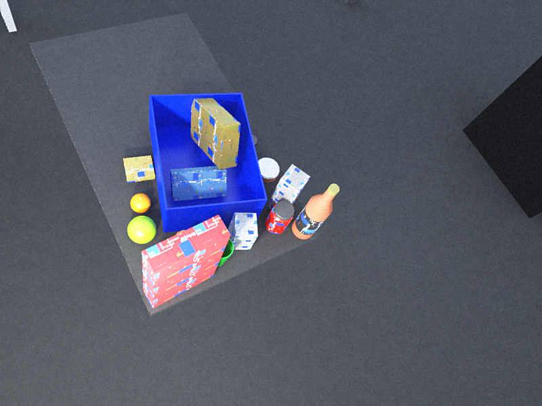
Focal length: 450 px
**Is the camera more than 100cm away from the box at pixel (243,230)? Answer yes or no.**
Yes.

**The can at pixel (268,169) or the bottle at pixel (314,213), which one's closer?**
The bottle.

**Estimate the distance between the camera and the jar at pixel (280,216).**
Approx. 139cm.

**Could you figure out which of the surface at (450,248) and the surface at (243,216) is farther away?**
The surface at (450,248).

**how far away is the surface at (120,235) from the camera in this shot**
Approx. 138cm.

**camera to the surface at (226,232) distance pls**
Approx. 109cm.

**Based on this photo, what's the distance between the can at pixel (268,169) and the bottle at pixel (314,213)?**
Approx. 29cm.

